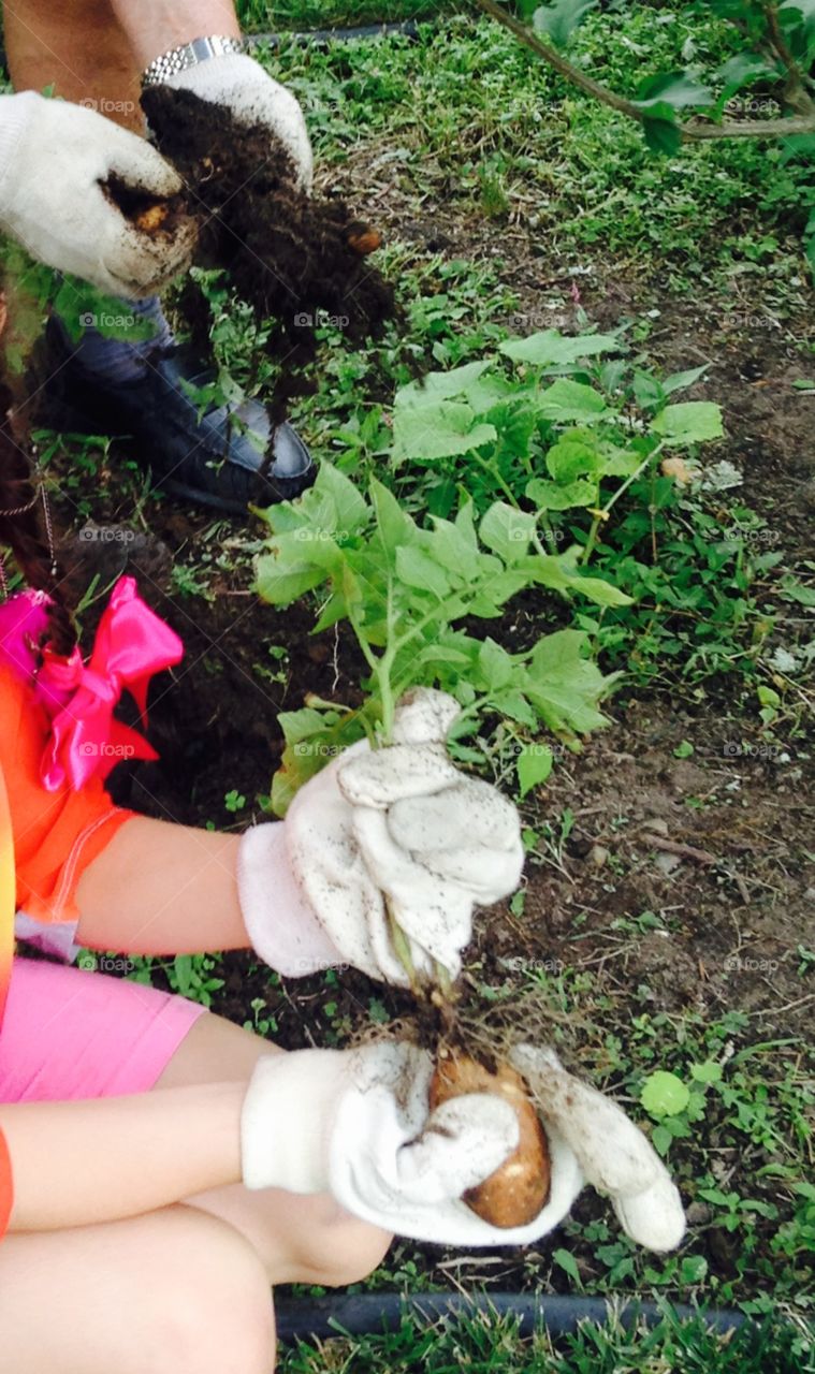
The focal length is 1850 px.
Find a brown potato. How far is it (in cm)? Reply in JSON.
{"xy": [523, 1164], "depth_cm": 92.8}
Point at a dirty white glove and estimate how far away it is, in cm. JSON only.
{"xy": [435, 1152], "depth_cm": 89.8}
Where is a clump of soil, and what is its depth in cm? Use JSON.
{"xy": [268, 236], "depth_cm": 104.2}
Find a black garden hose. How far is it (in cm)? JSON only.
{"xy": [465, 1305], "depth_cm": 104.8}
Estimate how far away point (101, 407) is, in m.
1.457
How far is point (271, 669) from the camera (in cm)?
131.9
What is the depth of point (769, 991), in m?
1.160
